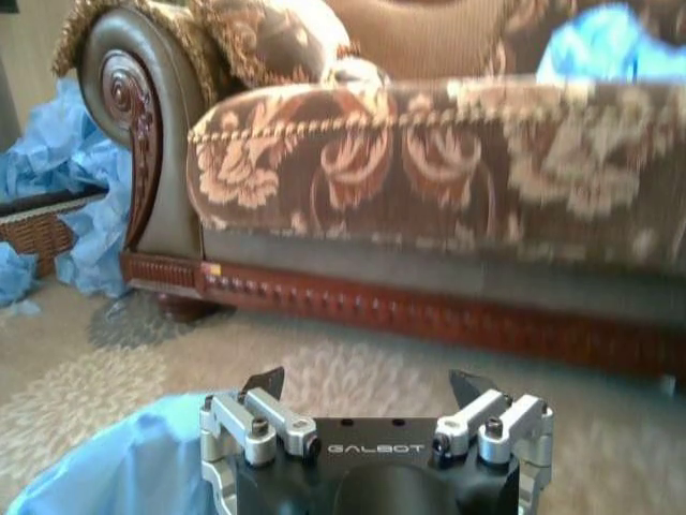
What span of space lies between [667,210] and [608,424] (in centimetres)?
34.2

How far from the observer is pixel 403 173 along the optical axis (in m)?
0.618

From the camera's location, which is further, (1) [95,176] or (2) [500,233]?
(1) [95,176]

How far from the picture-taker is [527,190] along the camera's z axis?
56.7 centimetres

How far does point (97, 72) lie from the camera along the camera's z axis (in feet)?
2.654

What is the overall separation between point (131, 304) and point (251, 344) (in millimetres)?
456

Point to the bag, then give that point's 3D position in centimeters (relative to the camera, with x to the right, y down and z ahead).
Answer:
(118, 456), at (-19.8, 12.6, 30.1)

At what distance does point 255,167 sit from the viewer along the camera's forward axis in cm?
69.4

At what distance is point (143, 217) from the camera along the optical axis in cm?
90.1

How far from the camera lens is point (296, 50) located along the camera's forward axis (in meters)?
0.846

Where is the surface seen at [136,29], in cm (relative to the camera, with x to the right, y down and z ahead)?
(-46.4, -38.8, 76.9)

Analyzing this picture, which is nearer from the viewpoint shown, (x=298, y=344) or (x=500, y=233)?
(x=500, y=233)

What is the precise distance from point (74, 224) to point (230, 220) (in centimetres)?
79.5

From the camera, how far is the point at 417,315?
2.489 ft

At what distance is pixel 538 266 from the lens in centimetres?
67.4

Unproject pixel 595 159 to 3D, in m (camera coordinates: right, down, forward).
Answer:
(0.386, -0.121, 0.538)

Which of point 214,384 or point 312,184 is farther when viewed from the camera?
point 214,384

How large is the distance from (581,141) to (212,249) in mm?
788
